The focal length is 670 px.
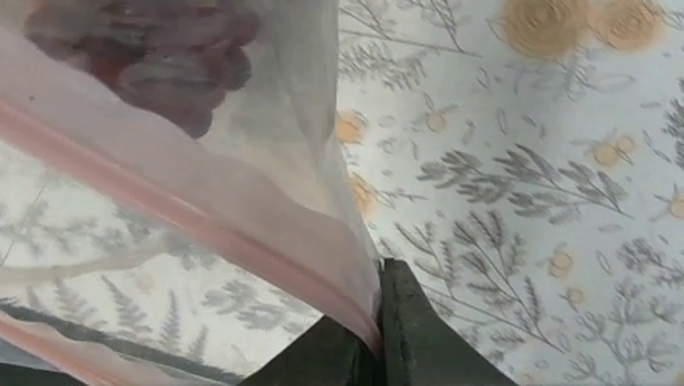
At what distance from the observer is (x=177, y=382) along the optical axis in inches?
15.58

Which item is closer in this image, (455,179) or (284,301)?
(455,179)

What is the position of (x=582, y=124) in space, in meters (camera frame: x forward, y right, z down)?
(0.339, 0.124, -0.035)

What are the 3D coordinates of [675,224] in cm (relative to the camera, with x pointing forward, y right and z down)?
(33.5, 17.2, 1.6)

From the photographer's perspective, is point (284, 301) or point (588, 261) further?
point (284, 301)

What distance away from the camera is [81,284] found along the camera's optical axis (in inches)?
15.66

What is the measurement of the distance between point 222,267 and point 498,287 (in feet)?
0.505

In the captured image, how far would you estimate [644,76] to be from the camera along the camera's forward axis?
0.331m

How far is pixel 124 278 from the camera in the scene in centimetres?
39.4

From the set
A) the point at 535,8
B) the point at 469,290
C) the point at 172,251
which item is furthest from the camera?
the point at 172,251

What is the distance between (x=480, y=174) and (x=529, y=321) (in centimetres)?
8.4

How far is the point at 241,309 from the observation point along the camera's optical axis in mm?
384

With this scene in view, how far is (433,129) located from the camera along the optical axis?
0.353 meters

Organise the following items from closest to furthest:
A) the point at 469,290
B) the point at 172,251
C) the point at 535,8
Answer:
the point at 535,8, the point at 469,290, the point at 172,251

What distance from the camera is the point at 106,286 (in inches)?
15.60

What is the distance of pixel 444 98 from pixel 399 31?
0.042 metres

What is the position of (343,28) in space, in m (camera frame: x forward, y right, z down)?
(0.356, 0.001, -0.087)

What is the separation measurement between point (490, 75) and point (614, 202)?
0.303ft

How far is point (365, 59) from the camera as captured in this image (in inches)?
14.02

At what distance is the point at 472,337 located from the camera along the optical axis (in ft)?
1.186

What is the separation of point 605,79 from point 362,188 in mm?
139

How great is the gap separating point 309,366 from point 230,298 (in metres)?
0.306
